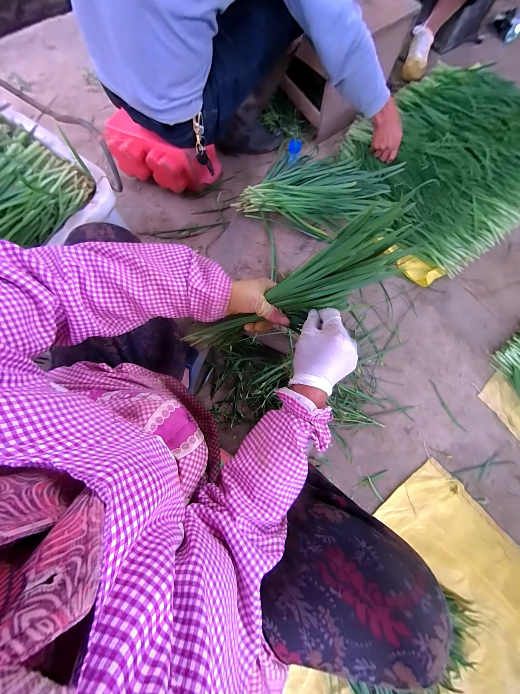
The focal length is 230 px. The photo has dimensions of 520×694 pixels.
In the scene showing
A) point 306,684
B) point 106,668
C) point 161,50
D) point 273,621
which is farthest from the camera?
point 306,684

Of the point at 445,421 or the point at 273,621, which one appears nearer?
the point at 273,621

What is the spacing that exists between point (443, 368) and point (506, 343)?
0.650ft

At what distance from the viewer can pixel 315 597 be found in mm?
238

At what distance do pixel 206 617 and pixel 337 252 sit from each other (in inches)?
13.43

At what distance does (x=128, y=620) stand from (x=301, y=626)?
212mm

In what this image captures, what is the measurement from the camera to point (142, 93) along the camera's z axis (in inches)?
21.86

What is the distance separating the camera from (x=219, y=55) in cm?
54.4

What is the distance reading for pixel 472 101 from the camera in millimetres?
787

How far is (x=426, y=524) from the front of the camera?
599 millimetres

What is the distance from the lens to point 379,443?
648 mm

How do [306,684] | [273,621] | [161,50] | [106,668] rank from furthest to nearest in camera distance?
[306,684], [161,50], [273,621], [106,668]

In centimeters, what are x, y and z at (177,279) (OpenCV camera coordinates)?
(-11.2, -9.2, 30.8)

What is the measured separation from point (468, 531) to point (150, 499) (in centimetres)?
83.0

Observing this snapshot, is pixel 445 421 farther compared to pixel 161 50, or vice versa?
pixel 445 421

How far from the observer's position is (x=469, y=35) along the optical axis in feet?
3.323

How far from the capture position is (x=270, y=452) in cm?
27.4

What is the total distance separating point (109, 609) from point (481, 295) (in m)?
1.086

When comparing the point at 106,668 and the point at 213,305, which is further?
the point at 213,305

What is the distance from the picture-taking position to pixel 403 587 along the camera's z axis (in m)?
0.218

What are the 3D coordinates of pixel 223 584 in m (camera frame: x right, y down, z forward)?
(-0.032, 0.211, 0.201)

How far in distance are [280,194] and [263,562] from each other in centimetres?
65.9

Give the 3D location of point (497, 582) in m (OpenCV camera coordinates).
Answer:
(0.588, 0.583, 0.558)
